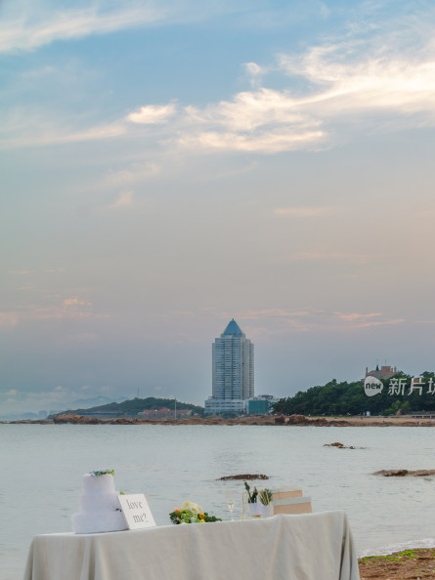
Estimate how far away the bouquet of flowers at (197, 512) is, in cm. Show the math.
Endpoints: (171, 521), (220, 518)
Real span ≈ 36.5 cm
Apparent span = √((220 − 171)² + (521 − 518)²) = 49 px
Focal length ≈ 700 px
Depth = focal length × real span / apparent span = 700 × 36.5 / 49 = 521.4 cm
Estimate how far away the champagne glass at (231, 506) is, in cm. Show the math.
Endpoints: (229, 489), (231, 520)
Real span ≈ 25.6 cm
Apparent span = √((231 − 229)² + (520 − 489)²) = 31 px
Depth = focal length × real span / apparent span = 700 × 25.6 / 31 = 578.1 cm
